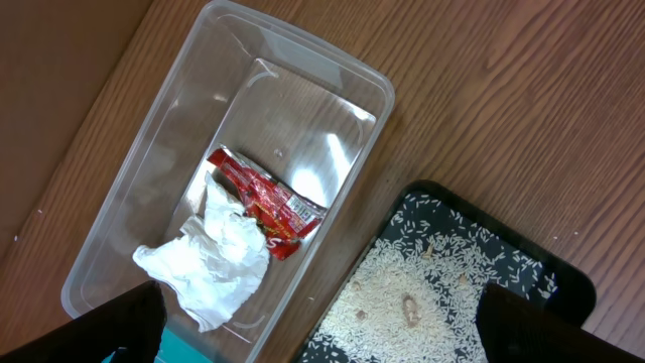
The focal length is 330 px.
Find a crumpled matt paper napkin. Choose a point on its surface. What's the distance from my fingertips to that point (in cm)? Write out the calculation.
Where the fingertips would meet: at (318, 300), depth ≈ 9.5 cm
Crumpled matt paper napkin: at (218, 256), depth ≈ 34.6 cm
Forward = object depth − fingertip depth = 34.6 − 9.5 = 25.1 cm
Right of the fingertips ≈ -10.7 cm
Down from the fingertips ≈ 4.6 cm
Distance = √(forward² + right² + down²) = √(25.1² + (-10.7)² + 4.6²) = 27.7 cm
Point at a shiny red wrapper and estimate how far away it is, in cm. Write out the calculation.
Location: (264, 197)
Edge pixels: (211, 155), (305, 237)
Apparent size = √((305 − 211)² + (237 − 155)²) = 125 px
Physical size ≈ 12.7 cm
Distance from the camera = focal length × physical size ÷ apparent size = 330 × 12.7 ÷ 125 = 33.5 cm
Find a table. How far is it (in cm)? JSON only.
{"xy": [505, 101], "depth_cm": 32.5}
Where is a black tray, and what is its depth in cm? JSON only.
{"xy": [564, 282], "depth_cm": 30.8}
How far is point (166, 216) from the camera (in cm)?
38.3
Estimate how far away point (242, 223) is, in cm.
33.8
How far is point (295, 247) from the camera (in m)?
0.34
